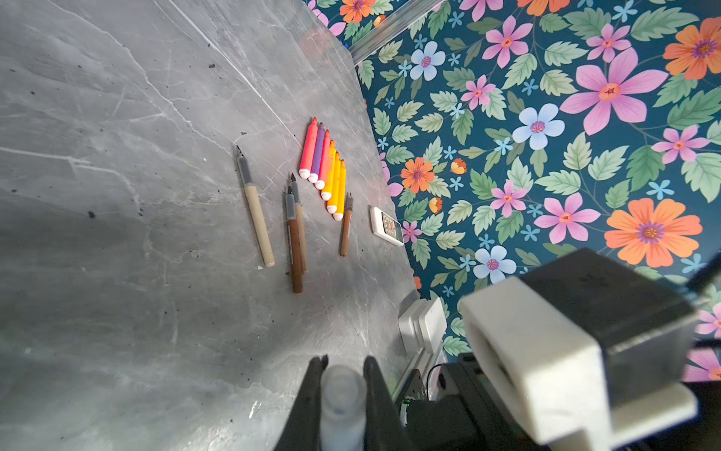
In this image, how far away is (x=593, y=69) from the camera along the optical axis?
1.616 ft

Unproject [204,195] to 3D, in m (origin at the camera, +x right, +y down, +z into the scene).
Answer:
(-0.129, -0.027, 0.227)

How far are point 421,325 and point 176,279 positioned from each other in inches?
16.58

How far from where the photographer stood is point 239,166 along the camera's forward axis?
265mm

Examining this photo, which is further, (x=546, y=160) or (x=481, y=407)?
(x=546, y=160)

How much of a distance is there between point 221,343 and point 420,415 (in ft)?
0.529

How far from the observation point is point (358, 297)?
400 millimetres

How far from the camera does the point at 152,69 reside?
21.6 centimetres

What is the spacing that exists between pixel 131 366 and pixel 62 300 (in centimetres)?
5.2

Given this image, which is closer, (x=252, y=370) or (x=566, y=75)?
(x=252, y=370)

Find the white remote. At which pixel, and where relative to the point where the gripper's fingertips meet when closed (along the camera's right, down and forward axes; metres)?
(386,226), offset (0.080, -0.052, 0.435)

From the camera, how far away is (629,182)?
1.575 ft

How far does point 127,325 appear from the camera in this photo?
0.522 feet

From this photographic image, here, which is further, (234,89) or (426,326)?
(426,326)

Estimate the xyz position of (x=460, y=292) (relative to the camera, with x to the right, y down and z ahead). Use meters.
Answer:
(0.292, 0.159, 0.656)

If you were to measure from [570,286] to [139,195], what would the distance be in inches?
9.67

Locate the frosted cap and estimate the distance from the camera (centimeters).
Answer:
(343, 410), 6.8 centimeters

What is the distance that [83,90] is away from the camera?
0.172 metres

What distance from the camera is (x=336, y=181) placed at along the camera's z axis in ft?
1.337
